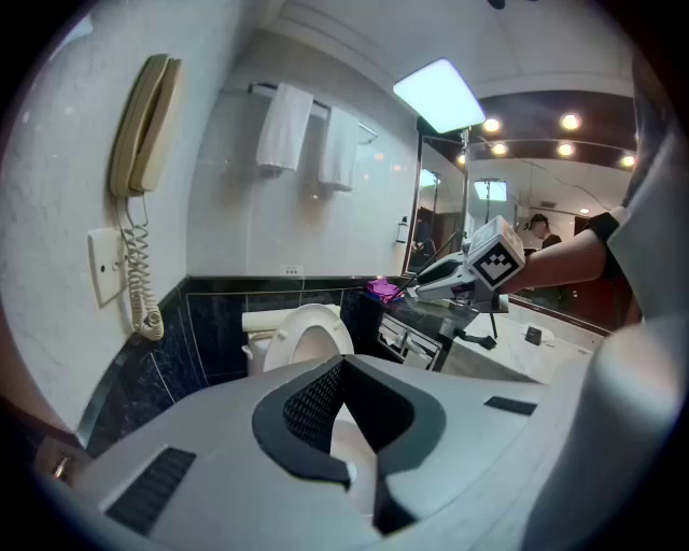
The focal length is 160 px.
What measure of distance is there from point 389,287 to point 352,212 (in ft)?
1.52

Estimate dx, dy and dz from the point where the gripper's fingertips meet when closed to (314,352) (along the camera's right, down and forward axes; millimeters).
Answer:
(-108, 247, 462)

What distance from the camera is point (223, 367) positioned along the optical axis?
1.934 ft

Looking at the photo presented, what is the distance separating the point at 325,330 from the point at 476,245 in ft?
1.66

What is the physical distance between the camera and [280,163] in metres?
0.46

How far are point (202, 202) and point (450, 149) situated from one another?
173.2 cm

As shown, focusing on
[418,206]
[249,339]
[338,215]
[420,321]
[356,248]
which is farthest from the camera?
[418,206]

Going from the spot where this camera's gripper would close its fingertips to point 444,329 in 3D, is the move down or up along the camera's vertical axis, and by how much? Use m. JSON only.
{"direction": "down", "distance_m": 0.176}

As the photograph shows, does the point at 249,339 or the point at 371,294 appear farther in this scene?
the point at 371,294

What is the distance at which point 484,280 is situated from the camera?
198 millimetres

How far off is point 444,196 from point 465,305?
96.9cm

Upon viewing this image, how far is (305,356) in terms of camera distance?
55.1cm

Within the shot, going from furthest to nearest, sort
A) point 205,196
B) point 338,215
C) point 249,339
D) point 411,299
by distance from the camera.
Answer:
1. point 411,299
2. point 338,215
3. point 249,339
4. point 205,196

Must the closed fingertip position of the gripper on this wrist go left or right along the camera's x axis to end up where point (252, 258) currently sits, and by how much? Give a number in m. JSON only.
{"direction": "left", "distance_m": 0.350}

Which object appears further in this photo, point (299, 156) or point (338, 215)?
point (338, 215)

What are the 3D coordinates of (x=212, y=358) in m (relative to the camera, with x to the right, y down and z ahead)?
(-0.568, 0.380, 0.557)

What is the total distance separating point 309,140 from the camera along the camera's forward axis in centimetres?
56.7

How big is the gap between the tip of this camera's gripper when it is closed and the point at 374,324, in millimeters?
785

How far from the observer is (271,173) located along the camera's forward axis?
21.04 inches

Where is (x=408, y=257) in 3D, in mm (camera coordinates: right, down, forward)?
(467, -106, 1081)

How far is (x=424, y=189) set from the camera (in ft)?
3.56

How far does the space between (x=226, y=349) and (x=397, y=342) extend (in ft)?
2.55

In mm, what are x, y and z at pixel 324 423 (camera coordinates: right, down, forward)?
(-10, 92, 78)

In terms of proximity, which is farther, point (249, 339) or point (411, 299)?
point (411, 299)

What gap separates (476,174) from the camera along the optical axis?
3.508 feet

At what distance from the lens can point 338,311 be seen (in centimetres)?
78.3

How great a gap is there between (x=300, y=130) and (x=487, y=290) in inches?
27.59
